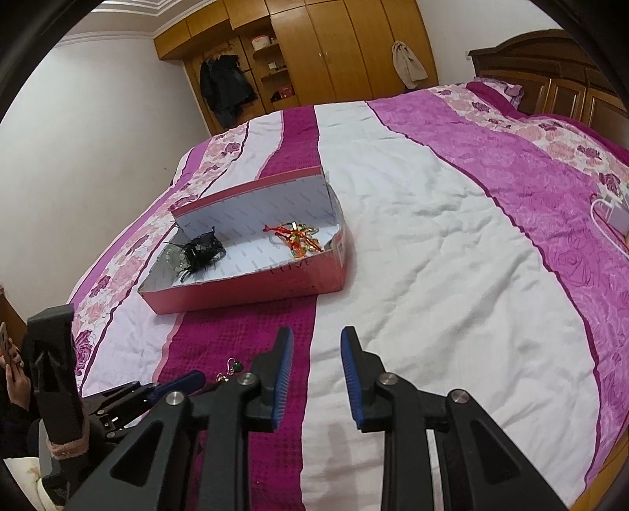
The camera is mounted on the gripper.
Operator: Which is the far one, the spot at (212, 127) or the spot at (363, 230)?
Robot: It's the spot at (212, 127).
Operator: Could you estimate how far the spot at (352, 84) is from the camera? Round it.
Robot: I'd estimate 189 cm.
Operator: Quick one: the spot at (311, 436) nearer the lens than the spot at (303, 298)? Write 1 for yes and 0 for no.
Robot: 1
